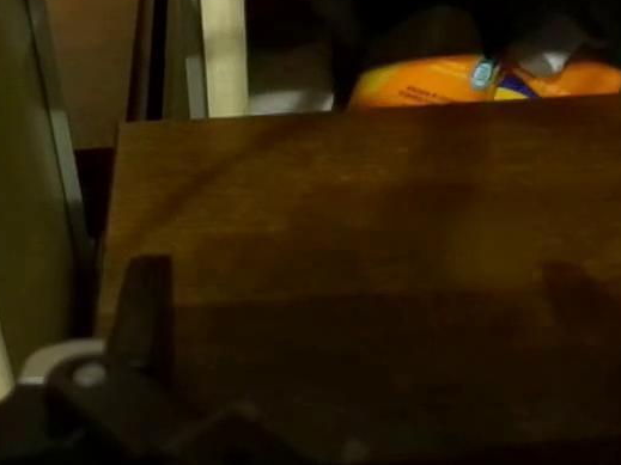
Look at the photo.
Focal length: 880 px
> what depth is point (273, 442) at
In centimeters, please. Reply in plain English.
Approximately 9.5 centimetres.
> Estimate the distance from the camera to point (561, 17). In centimeters, please. Reply in plain English.
The camera is 37.8 centimetres from point (561, 17).
> Depth reading at point (516, 60) (centimeters)? Reply in plain English.
Close to 38.5 centimetres.
> the depth at point (26, 434) (centimeters)? Reply in plain English.
Around 11.1 centimetres.
> Guess how far point (595, 4) is from the lens. In centimeters, please. Reply in plain English.
That's 38.7 centimetres.
> How far does point (535, 26) lie from the point of view of this shot (centimeters)? Reply in plain English.
About 37.7 centimetres.
> what is distance between point (26, 434) and point (553, 28)
In centimeters, please. Reply in plain English.
Roughly 32.1 centimetres.
